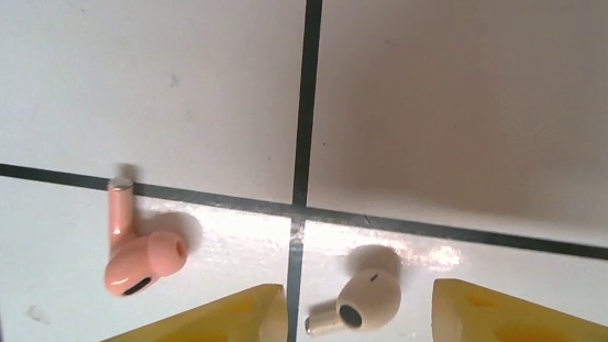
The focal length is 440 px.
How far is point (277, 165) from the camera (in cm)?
11.7
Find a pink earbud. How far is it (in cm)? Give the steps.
Pixel: (140, 258)
Edges: (109, 236), (182, 238)
Size in pixels = sqrt((182 - 109)^2 + (238 - 236)^2) = 73 px
Actual size: about 2.1 cm
Depth = focal length * actual size / size in pixels = 440 * 2.1 / 73 = 12.7 cm
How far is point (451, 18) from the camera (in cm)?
10.2
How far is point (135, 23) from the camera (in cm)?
11.0
